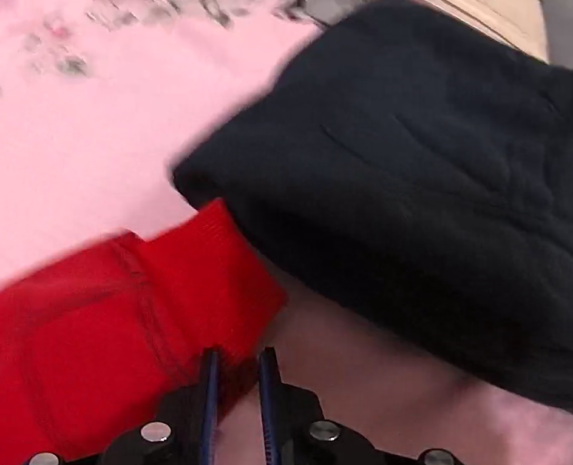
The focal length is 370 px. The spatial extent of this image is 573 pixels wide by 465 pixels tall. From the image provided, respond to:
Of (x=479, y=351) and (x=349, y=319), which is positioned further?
(x=349, y=319)

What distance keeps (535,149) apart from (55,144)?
0.940 ft

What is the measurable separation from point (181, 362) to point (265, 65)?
0.748 feet

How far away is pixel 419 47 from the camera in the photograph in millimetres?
160

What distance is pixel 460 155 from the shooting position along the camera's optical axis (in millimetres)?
119

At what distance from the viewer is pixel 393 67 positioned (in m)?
0.150

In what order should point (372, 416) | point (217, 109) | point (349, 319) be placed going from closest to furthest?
point (372, 416) → point (349, 319) → point (217, 109)

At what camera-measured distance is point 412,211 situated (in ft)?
0.350

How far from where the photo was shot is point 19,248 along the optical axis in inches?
7.28

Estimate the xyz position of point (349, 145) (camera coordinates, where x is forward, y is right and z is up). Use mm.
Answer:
(124, 22, 30)

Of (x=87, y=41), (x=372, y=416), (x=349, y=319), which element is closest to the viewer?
(x=372, y=416)

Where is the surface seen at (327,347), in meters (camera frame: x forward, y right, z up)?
(0.145, 0.017, -0.046)

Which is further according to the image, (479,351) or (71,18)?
(71,18)

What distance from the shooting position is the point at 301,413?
85mm

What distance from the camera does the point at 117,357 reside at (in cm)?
12.0

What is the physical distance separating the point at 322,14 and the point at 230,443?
34.7 cm

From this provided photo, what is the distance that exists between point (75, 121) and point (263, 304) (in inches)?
8.41

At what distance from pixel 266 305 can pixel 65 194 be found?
0.156 metres

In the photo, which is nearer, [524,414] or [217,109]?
[524,414]

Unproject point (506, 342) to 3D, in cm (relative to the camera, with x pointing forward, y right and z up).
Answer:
(9.6, 6.8, -3.1)

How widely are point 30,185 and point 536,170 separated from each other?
281 millimetres

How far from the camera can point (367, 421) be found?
0.127m

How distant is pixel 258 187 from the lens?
12.4 centimetres
